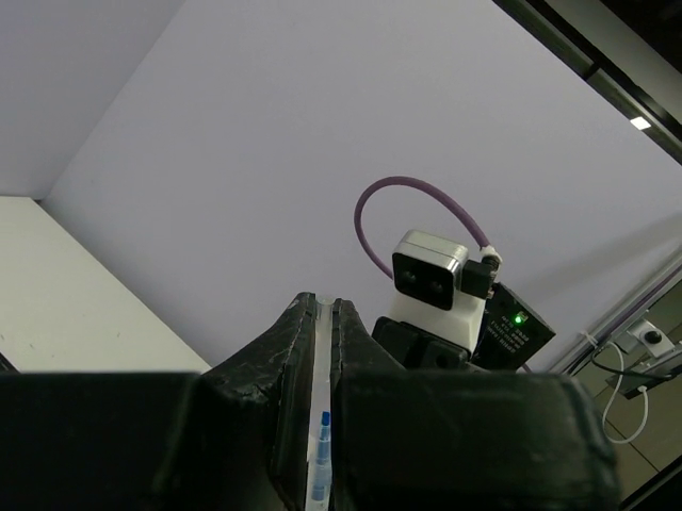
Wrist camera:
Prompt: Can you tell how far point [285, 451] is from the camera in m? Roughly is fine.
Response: The distance from the camera to point [285, 451] is 0.07 meters.

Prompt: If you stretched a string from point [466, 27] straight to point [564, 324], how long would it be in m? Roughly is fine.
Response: Straight-line distance, point [466, 27] to point [564, 324]: 0.56 meters.

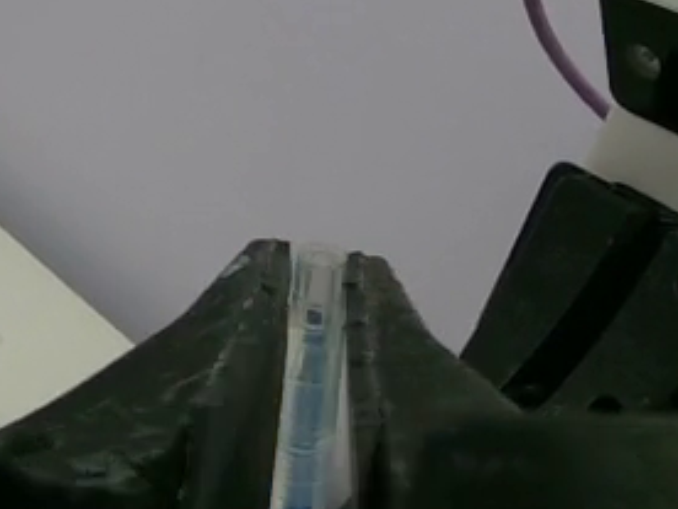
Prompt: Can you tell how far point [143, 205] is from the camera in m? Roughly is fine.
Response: The distance from the camera to point [143, 205] is 0.92 meters.

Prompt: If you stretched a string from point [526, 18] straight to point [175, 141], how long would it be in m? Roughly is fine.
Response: Straight-line distance, point [526, 18] to point [175, 141]: 0.34 meters.

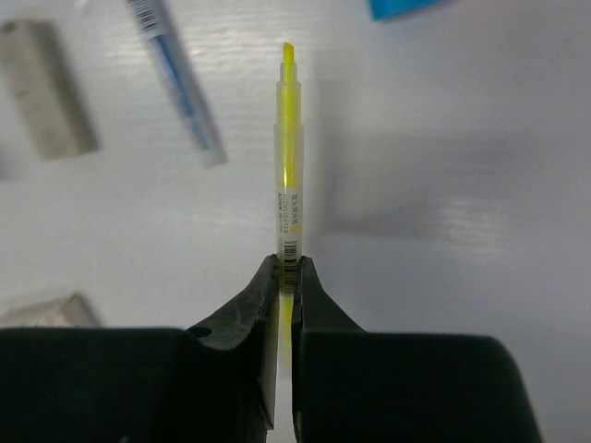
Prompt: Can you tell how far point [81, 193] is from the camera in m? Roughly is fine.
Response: The distance from the camera to point [81, 193] is 0.17 meters.

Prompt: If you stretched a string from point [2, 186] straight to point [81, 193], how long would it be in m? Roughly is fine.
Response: Straight-line distance, point [2, 186] to point [81, 193]: 0.04 meters.

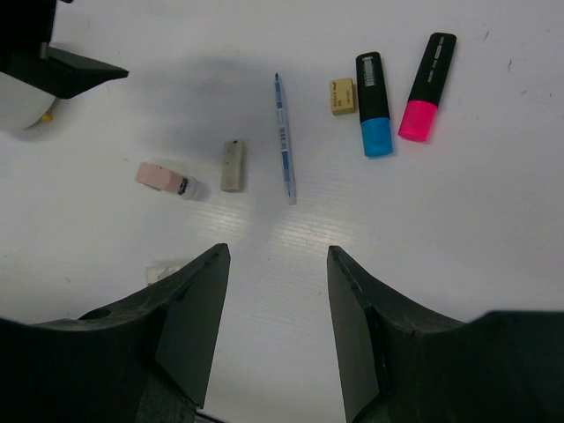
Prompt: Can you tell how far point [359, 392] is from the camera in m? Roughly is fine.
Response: The distance from the camera to point [359, 392] is 0.08 meters.

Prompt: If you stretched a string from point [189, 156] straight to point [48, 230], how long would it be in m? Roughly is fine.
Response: Straight-line distance, point [189, 156] to point [48, 230]: 0.22 meters.

